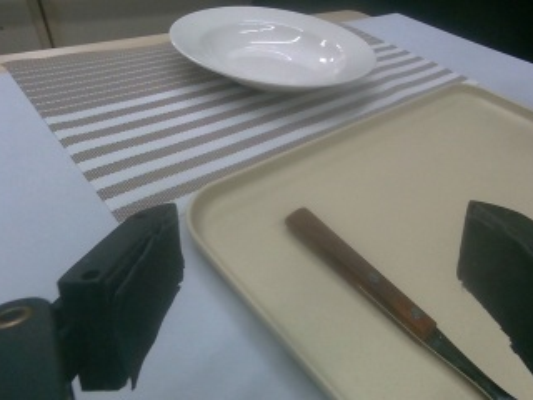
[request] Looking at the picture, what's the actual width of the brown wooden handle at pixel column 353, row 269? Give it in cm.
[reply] 1.5 centimetres or so.
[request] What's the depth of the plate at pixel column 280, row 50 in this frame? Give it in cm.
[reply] Roughly 43.0 centimetres.
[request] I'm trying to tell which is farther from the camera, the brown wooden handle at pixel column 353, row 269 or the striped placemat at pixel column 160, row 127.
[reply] Farther: the striped placemat
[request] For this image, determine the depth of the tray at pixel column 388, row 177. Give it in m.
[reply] That's 0.279 metres.
